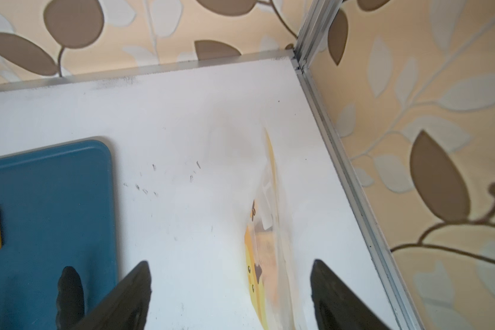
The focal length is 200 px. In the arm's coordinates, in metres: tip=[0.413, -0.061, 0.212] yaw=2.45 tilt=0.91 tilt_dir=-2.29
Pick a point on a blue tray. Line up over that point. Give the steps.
Blue tray: at (49, 190)
Going straight down, the gripper lands at: (221, 266)
Gap right in the picture: about -0.262 m
Gap up in the picture: about 0.092 m
Picture right, in the arm's axes = (cos(yaw), sin(yaw)) = (cos(2.45), sin(2.45)) = (-0.770, 0.638)
Picture up, in the arm's axes = (-sin(yaw), cos(yaw)) = (-0.638, -0.770)
Move = gap right * picture right + gap up * picture up = -0.262 * (-0.770, 0.638) + 0.092 * (-0.638, -0.770) = (0.143, -0.238) m
Goal = tip + move = (0.413, -0.061) + (0.143, -0.238) = (0.556, -0.299) m
Distance to move = sqrt(0.143^2 + (-0.238)^2) = 0.278 m
Already lined up (within 0.02 m)? 0.278 >= 0.02, so no
